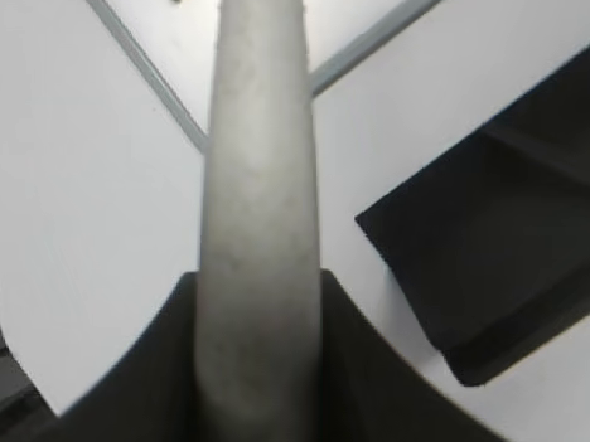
Q1. Which of the spot at (257, 97) and the spot at (57, 297) is at the greater distance from the camera?
A1. spot at (57, 297)

Q2. Which of the spot at (312, 349) and the spot at (22, 54) is at the greater distance from the camera?
A2. spot at (22, 54)

Q3. How far back from the lens is the spot at (448, 175)? Answer in mm.
A3. 314

